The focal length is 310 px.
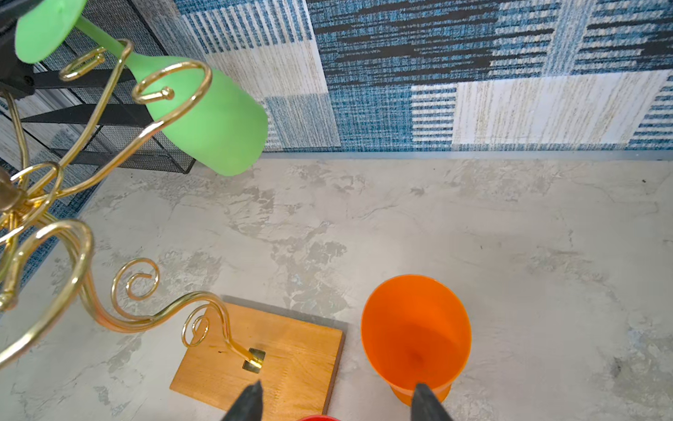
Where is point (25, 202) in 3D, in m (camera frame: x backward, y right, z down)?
(-0.169, -0.170, -0.004)

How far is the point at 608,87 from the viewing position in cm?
43.6

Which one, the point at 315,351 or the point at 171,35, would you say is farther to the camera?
the point at 171,35

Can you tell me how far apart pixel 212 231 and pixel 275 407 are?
0.32 m

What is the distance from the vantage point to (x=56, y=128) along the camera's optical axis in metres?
0.67

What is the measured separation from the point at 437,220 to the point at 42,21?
45.3 cm

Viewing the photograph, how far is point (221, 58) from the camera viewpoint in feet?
1.82

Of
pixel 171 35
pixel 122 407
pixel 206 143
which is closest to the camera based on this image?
pixel 206 143

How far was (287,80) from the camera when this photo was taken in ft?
1.82

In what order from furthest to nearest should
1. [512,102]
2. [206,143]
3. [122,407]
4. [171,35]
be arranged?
[171,35], [512,102], [122,407], [206,143]

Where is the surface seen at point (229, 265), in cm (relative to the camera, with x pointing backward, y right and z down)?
(-51.7, -18.0, 8.7)

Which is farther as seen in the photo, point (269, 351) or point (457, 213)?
point (457, 213)

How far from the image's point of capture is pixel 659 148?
47.7cm

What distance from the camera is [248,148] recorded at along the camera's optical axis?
11.49 inches

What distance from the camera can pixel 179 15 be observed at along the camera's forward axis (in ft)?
1.69

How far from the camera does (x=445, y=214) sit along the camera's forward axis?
0.48 meters

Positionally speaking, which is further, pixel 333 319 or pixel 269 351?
pixel 333 319

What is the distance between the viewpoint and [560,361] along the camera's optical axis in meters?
0.34

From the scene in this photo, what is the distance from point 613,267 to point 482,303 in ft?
0.54

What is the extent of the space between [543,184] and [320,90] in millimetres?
385

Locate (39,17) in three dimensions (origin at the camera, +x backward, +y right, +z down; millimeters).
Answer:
(-197, -183, -111)

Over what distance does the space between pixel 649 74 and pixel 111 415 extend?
0.84 meters

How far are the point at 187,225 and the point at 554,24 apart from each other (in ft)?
2.10
